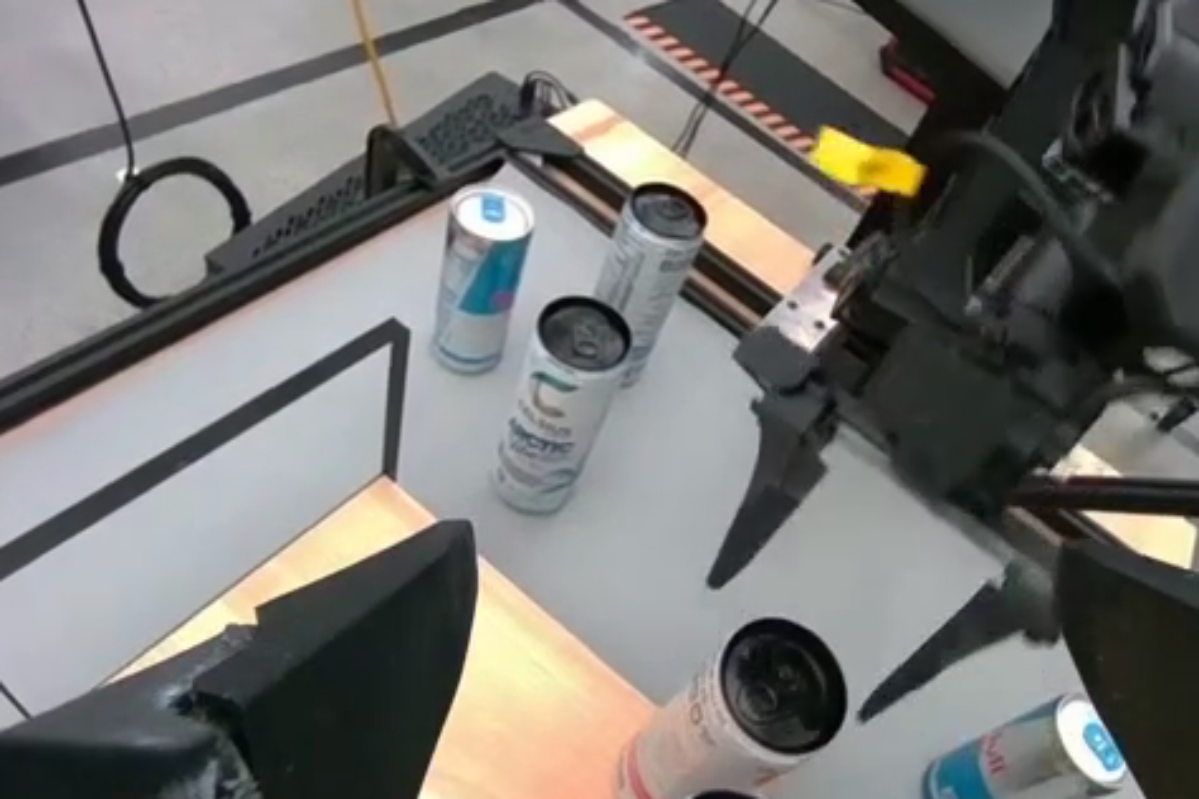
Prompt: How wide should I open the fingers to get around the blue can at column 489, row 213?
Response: Width-wise, the blue can at column 489, row 213 comes in at 2.0 inches.

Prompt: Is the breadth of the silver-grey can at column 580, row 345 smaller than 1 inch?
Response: No.

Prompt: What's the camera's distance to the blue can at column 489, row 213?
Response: The camera sees the blue can at column 489, row 213 at a depth of 20.4 inches.

